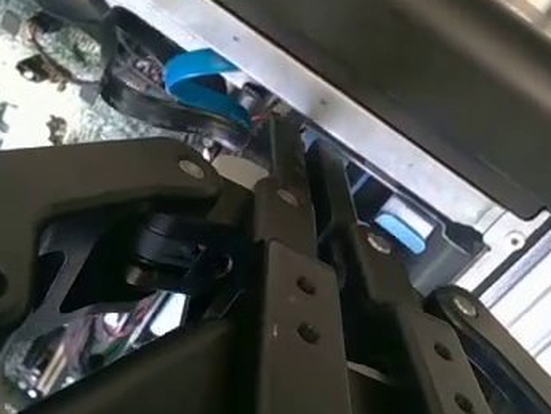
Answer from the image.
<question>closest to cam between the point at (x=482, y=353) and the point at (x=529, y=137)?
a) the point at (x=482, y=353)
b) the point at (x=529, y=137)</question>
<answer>a) the point at (x=482, y=353)</answer>
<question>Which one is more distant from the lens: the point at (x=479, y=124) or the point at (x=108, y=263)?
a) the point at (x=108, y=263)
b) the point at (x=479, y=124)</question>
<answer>b) the point at (x=479, y=124)</answer>
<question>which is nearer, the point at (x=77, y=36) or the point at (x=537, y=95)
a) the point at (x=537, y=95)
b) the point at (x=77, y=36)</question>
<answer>a) the point at (x=537, y=95)</answer>
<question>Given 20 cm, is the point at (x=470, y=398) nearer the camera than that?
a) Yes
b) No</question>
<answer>a) Yes</answer>
